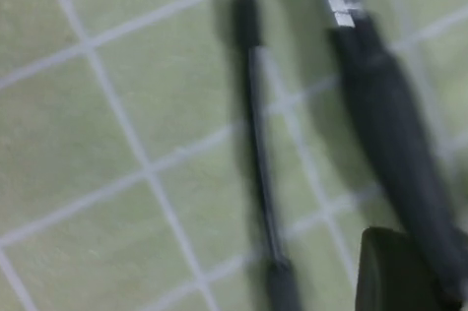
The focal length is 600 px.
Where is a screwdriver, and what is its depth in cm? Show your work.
Location: (379, 101)
Edges: (350, 115), (411, 92)
Apparent size = sqrt((411 - 350)**2 + (115 - 92)**2) = 65 px
Real size ~ 1.9 cm
Distance = focal length * real size / apparent size = 600 * 1.9 / 65 = 17.5 cm
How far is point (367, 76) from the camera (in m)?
0.18
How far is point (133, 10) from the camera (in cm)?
16.9
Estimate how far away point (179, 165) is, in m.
0.18
